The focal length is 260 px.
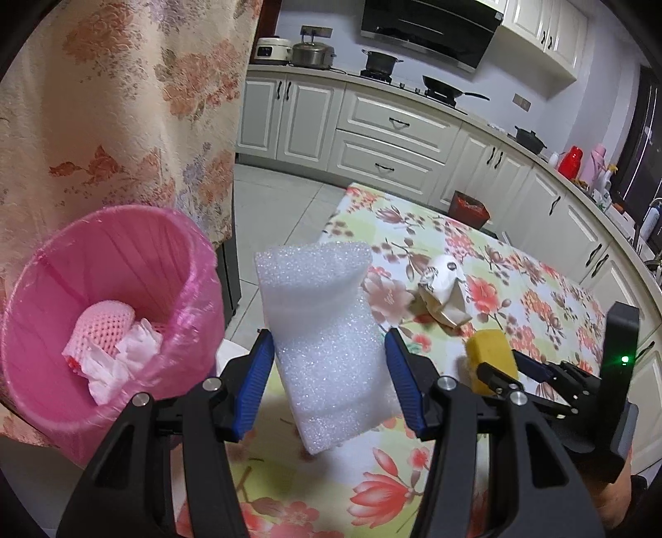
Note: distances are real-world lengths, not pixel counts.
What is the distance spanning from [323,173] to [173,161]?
147.7cm

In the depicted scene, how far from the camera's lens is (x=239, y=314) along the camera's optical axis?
0.906 metres

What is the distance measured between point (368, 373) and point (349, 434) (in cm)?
3.2

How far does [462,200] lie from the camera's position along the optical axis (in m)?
1.402

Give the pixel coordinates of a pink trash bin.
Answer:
[75,373]

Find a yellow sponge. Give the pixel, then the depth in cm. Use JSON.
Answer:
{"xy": [492, 352], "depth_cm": 20.5}

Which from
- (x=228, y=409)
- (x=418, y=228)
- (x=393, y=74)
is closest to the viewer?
(x=228, y=409)

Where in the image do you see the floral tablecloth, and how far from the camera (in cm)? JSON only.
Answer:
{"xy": [517, 290], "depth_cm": 35.1}

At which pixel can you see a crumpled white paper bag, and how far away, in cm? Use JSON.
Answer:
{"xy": [443, 290], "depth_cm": 25.5}

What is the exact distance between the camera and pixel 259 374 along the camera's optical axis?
0.092m

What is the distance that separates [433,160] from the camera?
141.0 cm

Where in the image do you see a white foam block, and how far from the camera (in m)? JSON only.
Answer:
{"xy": [327, 344], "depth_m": 0.113}

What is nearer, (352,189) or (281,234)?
(352,189)

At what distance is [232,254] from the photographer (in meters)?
0.713

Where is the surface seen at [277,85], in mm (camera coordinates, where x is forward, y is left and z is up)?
(1277, 329, 1190)

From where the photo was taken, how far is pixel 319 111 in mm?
1362

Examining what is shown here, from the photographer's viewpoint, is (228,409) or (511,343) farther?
(511,343)

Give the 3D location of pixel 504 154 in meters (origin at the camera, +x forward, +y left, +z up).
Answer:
(1.218, -1.120, 0.751)

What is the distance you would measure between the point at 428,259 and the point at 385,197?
0.169 metres

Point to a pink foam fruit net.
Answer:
(106, 327)

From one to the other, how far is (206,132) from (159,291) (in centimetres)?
28.2

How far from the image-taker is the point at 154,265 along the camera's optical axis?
0.255 meters

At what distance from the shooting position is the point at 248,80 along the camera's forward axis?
4.152 ft
